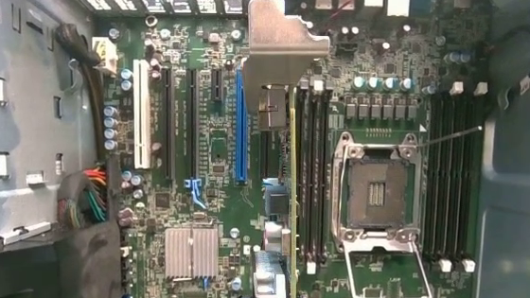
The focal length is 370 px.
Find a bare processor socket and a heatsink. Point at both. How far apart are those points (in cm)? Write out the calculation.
Bare processor socket: pixel (376, 190), depth ≈ 31.8 cm
Heatsink: pixel (189, 251), depth ≈ 31.7 cm
Gap across the image ≈ 16.7 cm
Depth gap = 31.8 - 31.7 = 0.1 cm
Distance = √(gap across the image² + depth gap²) = √(16.7² + 0.1²) = 16.7 cm
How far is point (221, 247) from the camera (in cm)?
32.1
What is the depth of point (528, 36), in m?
0.27
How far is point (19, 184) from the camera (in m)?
0.21
